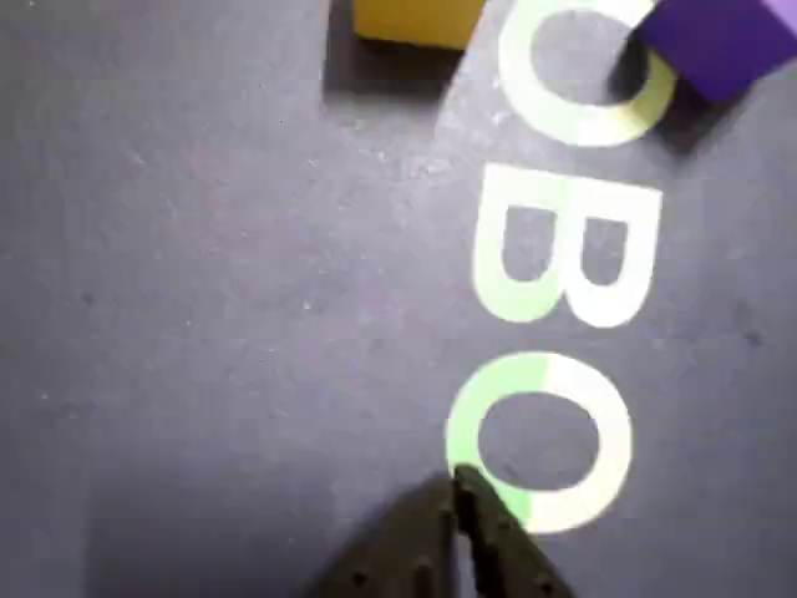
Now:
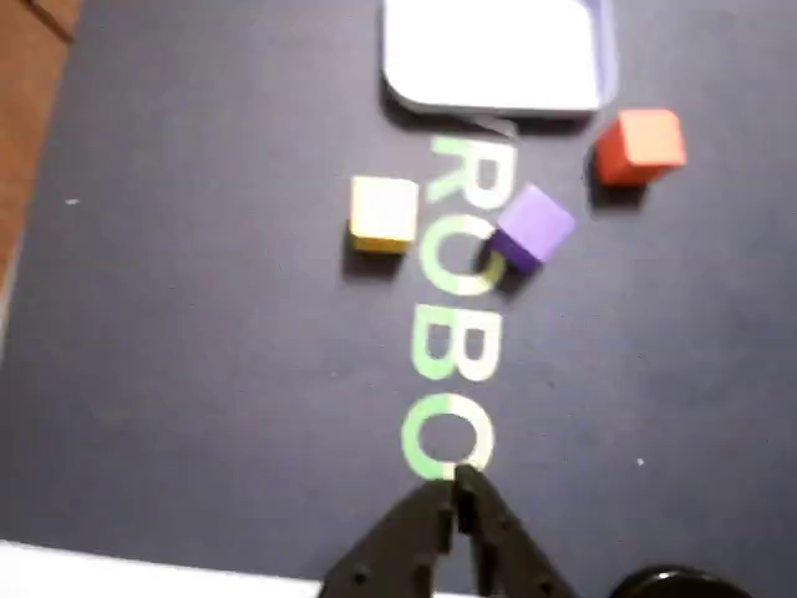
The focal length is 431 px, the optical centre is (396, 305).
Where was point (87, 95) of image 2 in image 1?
out of view
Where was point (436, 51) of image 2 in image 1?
out of view
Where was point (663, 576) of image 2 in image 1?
out of view
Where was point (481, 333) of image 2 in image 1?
[619, 228]
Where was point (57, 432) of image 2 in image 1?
out of view
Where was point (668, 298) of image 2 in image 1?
out of view
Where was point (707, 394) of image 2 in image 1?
out of view
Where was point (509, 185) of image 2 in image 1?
out of view
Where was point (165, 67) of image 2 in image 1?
out of view
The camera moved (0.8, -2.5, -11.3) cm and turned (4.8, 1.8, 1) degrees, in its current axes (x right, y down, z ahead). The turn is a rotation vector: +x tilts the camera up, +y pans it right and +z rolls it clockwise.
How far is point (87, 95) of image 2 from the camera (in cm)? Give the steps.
Same point in image 1: out of view, so can't triangulate
Depth by eye ≈ 20.7 cm
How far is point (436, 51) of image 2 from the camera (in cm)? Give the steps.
Same point in image 1: out of view, so can't triangulate
Depth by eye ≈ 22.7 cm
